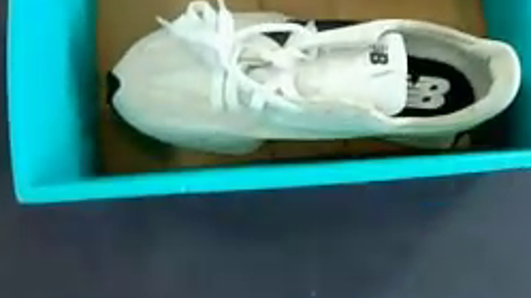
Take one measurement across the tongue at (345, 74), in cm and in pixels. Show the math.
Physical size ≈ 6.6 cm
Edge pixels: (297, 74), (406, 74)
Size in the image = 406 - 297 = 109 px
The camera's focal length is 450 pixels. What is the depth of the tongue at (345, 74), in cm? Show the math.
Distance from the camera = focal length × physical size / size in the image = 450 × 6.6 / 109 = 27.2 cm
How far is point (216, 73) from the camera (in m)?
0.285
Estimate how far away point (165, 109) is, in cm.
30.6
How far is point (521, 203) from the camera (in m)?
0.371
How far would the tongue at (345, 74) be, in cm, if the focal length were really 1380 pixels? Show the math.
Distance from the camera = focal length × physical size / size in the image = 1380 × 6.6 / 109 = 83.6 cm
